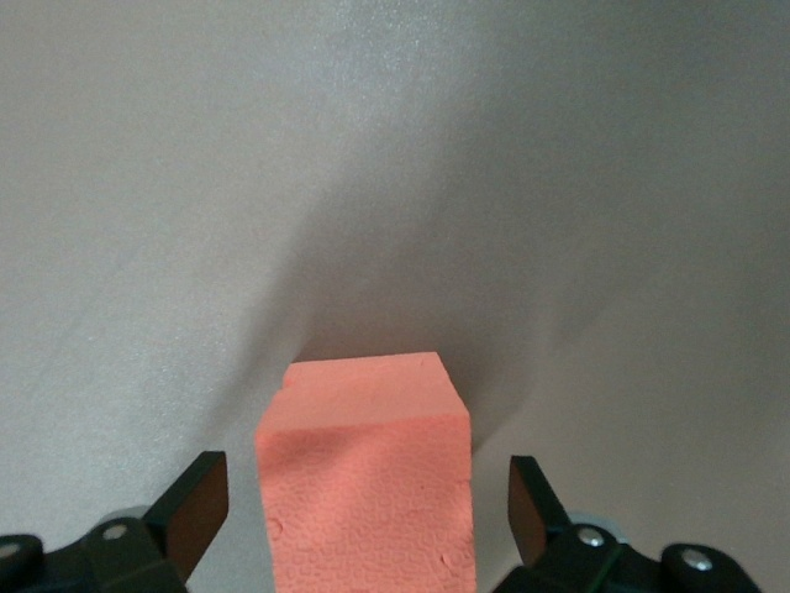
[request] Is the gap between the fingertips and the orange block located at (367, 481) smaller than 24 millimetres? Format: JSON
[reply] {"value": false}
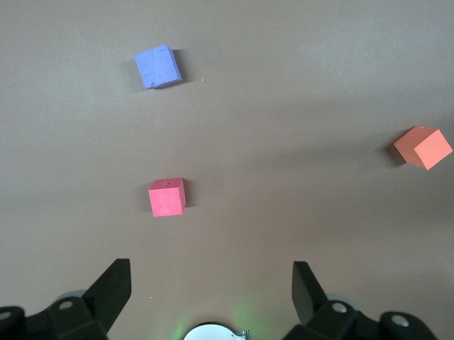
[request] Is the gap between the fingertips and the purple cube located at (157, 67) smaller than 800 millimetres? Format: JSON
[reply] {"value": true}
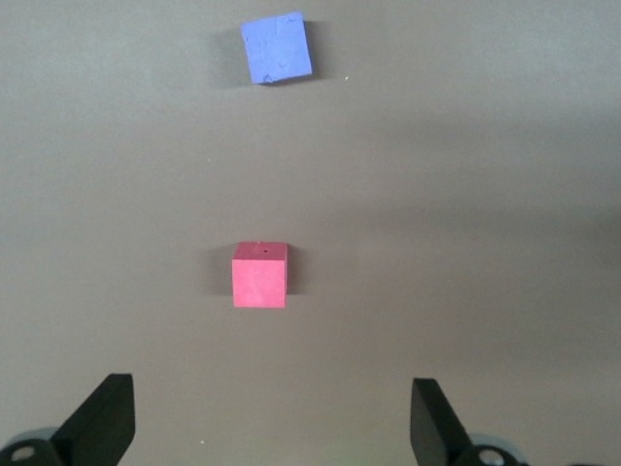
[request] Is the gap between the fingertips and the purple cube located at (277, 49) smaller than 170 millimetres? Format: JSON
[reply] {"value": false}
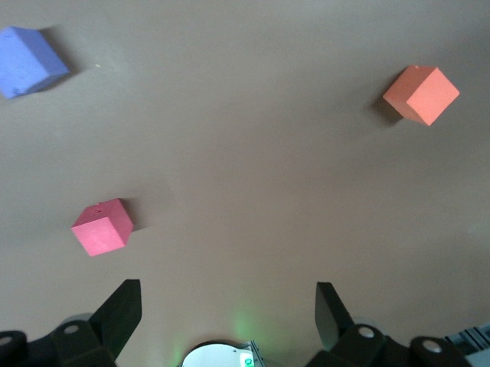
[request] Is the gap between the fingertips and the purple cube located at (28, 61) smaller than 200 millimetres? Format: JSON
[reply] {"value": false}
